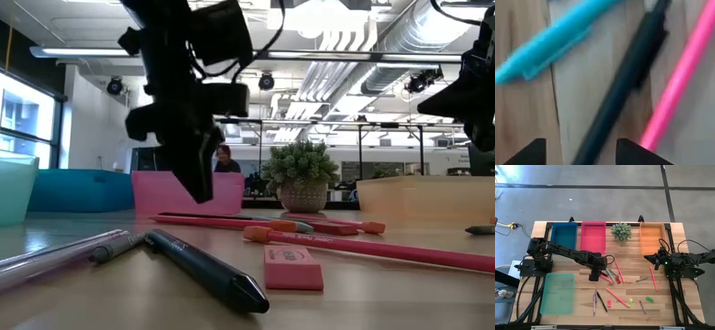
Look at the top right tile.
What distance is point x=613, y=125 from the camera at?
13.3 centimeters

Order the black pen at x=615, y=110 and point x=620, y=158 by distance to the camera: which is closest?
Point x=620, y=158

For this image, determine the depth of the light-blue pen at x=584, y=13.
13.0 centimeters

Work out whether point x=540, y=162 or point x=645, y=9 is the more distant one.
Point x=645, y=9

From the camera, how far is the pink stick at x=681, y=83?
13.3 centimeters

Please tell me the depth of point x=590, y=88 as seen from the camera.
13.3 centimeters

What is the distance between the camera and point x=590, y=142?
13.0 centimeters

